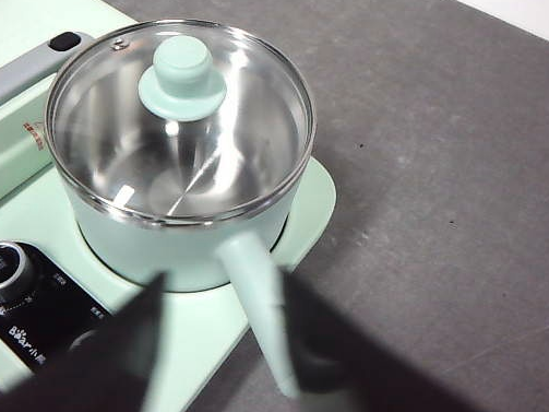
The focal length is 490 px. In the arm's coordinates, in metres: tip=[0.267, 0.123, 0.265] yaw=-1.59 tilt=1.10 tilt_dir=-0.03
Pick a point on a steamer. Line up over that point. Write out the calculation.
Steamer: at (192, 235)
Spot straight below the gripper: below the picture
Error right in the picture: about -0.013 m
Error up in the picture: about 0.083 m
Picture right, in the arm's axes = (cos(yaw), sin(yaw)) = (cos(-1.59), sin(-1.59)) = (-0.019, -1.000)
Picture up, in the arm's axes = (-sin(yaw), cos(yaw)) = (1.000, -0.019)
Move = error right * picture right + error up * picture up = -0.013 * (-0.019, -1.000) + 0.083 * (1.000, -0.019) = (0.083, 0.011) m
Target = tip + move = (0.267, 0.123) + (0.083, 0.011) = (0.350, 0.134) m
Length of the move = sqrt(0.083^2 + 0.011^2) = 0.084 m
Already lined up (within 0.02 m)? 0.084 >= 0.02, so no
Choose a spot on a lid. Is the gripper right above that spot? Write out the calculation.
Lid: at (181, 119)
Spot straight below the gripper: below the picture
Error right in the picture: about -0.021 m
Error up in the picture: about 0.135 m
Picture right, in the arm's axes = (cos(yaw), sin(yaw)) = (cos(-1.59), sin(-1.59)) = (-0.019, -1.000)
Picture up, in the arm's axes = (-sin(yaw), cos(yaw)) = (1.000, -0.019)
Move = error right * picture right + error up * picture up = -0.021 * (-0.019, -1.000) + 0.135 * (1.000, -0.019) = (0.135, 0.018) m
Target = tip + move = (0.267, 0.123) + (0.135, 0.018) = (0.402, 0.141) m
Length of the move = sqrt(0.135^2 + 0.018^2) = 0.136 m
Lined up (within 0.02 m)? 0.136 >= 0.02, so no
